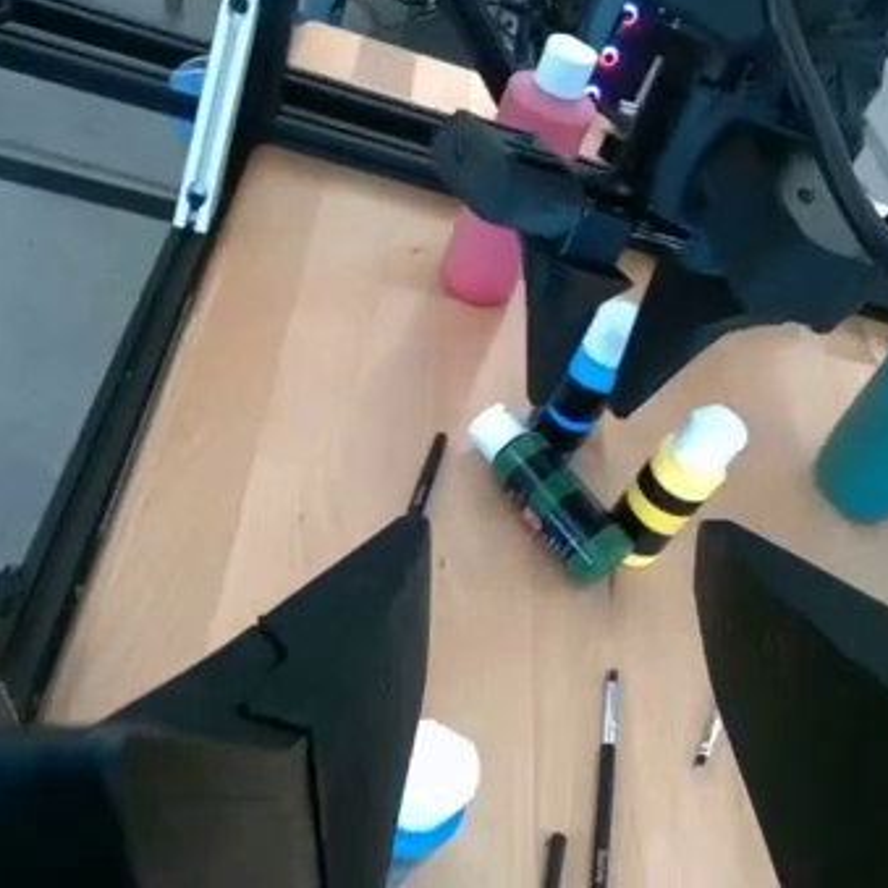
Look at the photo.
Direction in the image for moving the yellow white-capped bottle at (682, 478) to the blue bottle at (441, 779)? Answer up or down.
down
can you tell me if the green paint bottle at (564, 512) is down or up from the blue bottle at (441, 779) in the picture?
up
Quick check: is the blue bottle at (441, 779) on the right side of the gripper?
no
The yellow white-capped bottle at (682, 478) stays where it is. Does the blue bottle at (441, 779) need to be moved left or right to reach it?
right
The green paint bottle at (564, 512) is the goal; which way does the blue bottle at (441, 779) move relative to the camera: farther or closer?
farther
to bring the yellow white-capped bottle at (682, 478) to the blue bottle at (441, 779), closer to camera or farther from camera?
closer
